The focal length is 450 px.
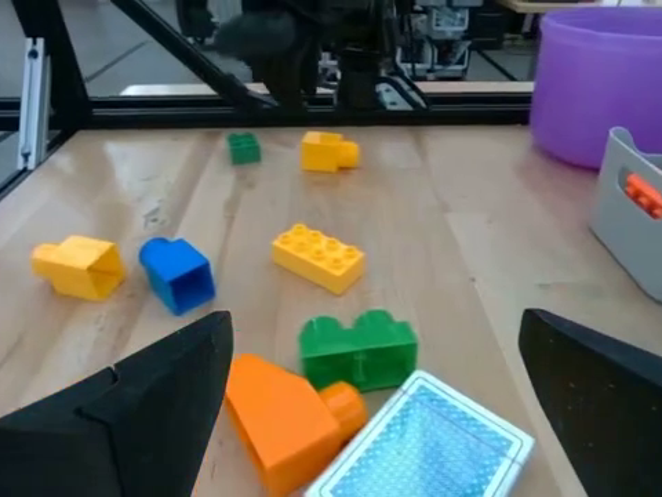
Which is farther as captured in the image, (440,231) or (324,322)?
(440,231)

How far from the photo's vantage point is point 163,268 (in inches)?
11.47

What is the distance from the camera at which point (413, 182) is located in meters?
0.45

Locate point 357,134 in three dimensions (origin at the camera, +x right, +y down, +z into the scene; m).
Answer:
(0.033, -0.139, 0.547)

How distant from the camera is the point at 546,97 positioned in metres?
0.46

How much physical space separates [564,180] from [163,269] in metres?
0.39

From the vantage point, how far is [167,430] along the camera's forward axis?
0.07 m

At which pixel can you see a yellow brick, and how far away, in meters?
(320, 258), 0.316 meters

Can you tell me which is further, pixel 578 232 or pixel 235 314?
pixel 578 232

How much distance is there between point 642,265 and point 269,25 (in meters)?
0.32

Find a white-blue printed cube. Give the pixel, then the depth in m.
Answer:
[429, 439], 0.211 m

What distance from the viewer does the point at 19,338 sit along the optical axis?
285 millimetres

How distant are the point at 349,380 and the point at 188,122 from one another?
43.5 centimetres

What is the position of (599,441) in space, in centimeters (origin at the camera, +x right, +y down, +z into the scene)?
(4.8, 3.4, 7.9)

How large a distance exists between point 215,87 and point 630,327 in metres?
0.48

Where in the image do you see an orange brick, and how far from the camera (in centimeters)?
(286,409), 20.8 centimeters

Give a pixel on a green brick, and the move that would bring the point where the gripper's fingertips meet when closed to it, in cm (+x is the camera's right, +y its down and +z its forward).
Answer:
(360, 348), offset (0.5, 3.4, 12.8)

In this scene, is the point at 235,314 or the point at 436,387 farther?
the point at 235,314

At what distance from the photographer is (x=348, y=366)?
24.1cm

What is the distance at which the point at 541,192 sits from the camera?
43.3 centimetres

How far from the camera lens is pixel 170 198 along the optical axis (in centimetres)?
42.8
